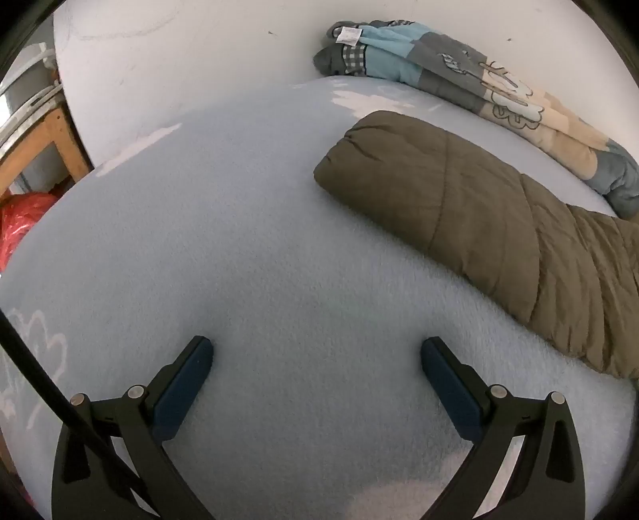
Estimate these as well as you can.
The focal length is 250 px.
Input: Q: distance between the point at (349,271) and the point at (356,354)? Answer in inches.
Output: That's roughly 1.3 in.
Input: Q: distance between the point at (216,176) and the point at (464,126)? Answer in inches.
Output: That's roughly 11.3 in.
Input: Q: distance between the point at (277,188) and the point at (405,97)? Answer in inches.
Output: That's roughly 11.5 in.
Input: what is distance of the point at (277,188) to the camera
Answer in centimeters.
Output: 12.2 cm or so.
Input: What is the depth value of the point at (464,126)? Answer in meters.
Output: Around 0.228 m.
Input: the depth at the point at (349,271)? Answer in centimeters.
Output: Maybe 9.3 cm.
